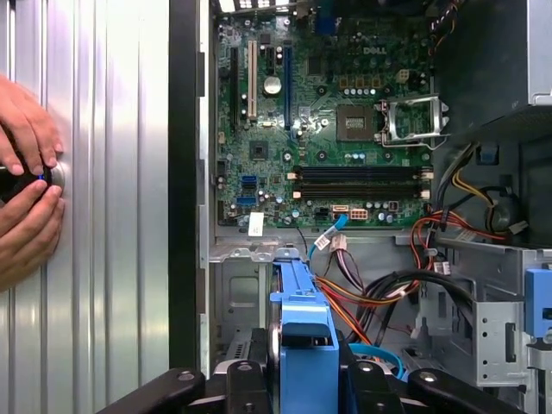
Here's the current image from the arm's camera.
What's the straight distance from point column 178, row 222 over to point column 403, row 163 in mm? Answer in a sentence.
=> I get 269 mm.
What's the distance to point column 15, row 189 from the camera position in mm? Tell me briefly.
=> Around 361 mm.
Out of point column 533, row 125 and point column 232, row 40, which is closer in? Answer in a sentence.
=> That would be point column 533, row 125.
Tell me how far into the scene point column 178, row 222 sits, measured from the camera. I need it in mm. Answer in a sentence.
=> It's 232 mm away.
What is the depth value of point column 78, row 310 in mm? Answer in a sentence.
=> The camera is 408 mm from point column 78, row 310.
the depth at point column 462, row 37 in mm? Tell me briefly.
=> 330 mm from the camera.
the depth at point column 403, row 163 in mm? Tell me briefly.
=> Maybe 386 mm.
